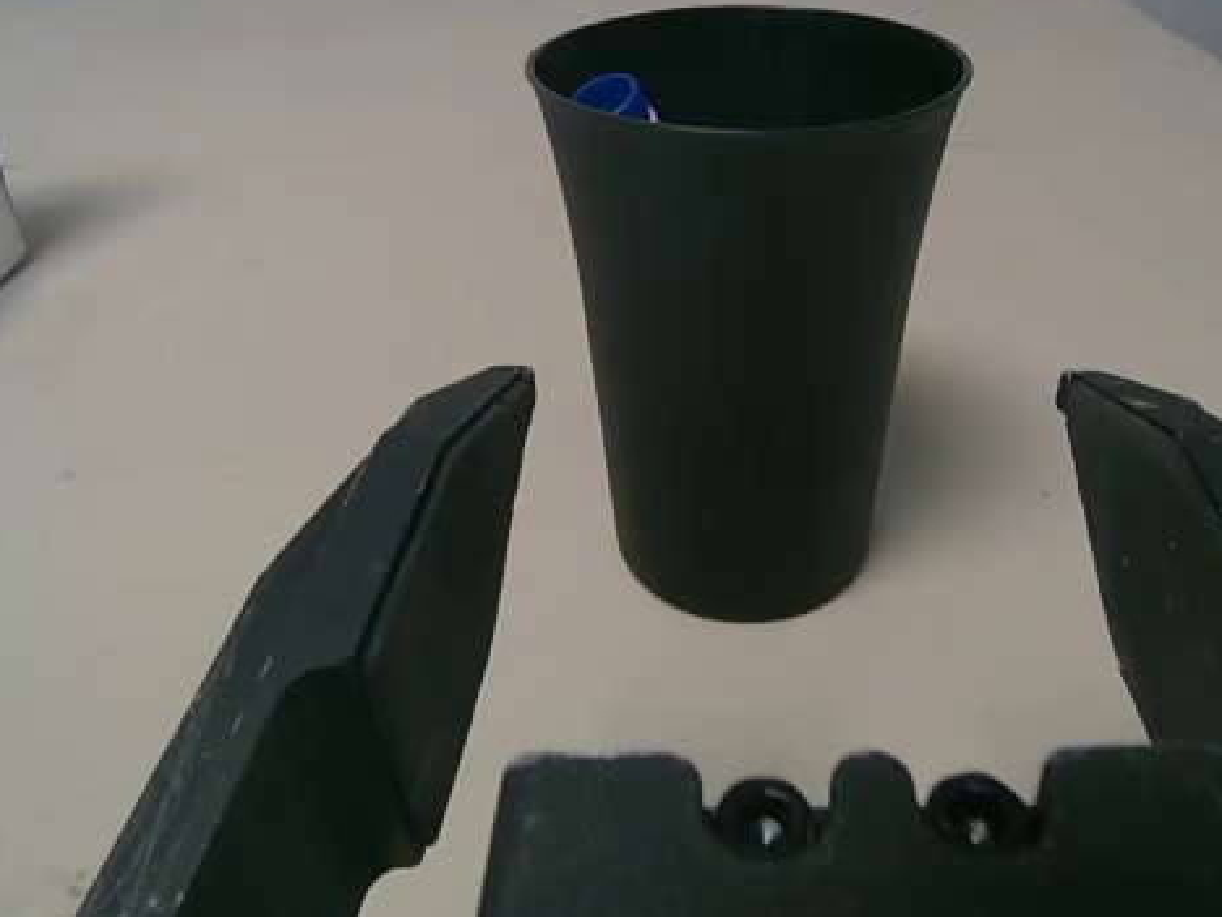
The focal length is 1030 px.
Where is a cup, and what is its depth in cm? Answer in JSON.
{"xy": [753, 309], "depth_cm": 18.7}
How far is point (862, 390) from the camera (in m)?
0.216
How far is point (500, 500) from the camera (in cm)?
11.3
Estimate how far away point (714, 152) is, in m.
0.167
